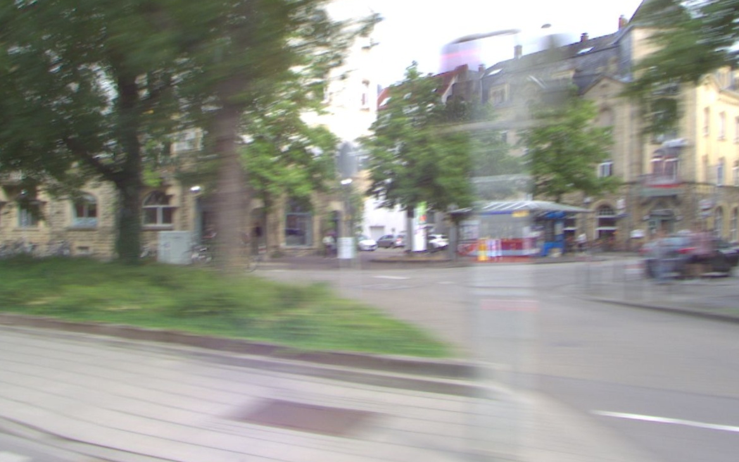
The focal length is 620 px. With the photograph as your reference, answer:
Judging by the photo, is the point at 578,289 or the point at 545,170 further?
the point at 545,170

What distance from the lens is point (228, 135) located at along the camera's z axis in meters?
8.86

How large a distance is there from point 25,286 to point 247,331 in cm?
462

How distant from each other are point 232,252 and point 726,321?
8504 millimetres

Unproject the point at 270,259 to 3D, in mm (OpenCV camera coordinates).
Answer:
(-4656, 1269, 28666)

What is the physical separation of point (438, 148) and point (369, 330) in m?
20.9

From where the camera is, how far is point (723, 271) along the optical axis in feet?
69.7

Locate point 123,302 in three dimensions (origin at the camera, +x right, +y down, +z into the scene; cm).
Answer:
(-361, 102, 892)

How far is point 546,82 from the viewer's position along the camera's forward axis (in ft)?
12.5

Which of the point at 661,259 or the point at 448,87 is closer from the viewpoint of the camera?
the point at 448,87

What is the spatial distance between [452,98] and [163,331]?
5.04 metres

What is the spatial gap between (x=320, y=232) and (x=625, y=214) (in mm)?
26526

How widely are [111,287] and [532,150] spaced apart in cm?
3411

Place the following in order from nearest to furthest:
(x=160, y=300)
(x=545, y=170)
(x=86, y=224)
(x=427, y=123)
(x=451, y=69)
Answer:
(x=451, y=69) → (x=160, y=300) → (x=427, y=123) → (x=86, y=224) → (x=545, y=170)

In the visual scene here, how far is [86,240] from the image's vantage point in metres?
35.9

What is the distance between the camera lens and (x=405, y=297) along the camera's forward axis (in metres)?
14.4

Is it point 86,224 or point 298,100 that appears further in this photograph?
point 86,224

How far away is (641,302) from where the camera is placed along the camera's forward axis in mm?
13482

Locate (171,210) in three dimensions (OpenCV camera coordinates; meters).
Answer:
(-13.23, -1.31, 40.84)

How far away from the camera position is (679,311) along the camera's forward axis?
12.0m

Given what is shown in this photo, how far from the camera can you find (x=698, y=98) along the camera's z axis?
4982cm

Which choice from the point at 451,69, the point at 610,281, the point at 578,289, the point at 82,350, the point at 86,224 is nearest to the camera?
the point at 451,69

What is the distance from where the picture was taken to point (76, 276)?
10.2 m
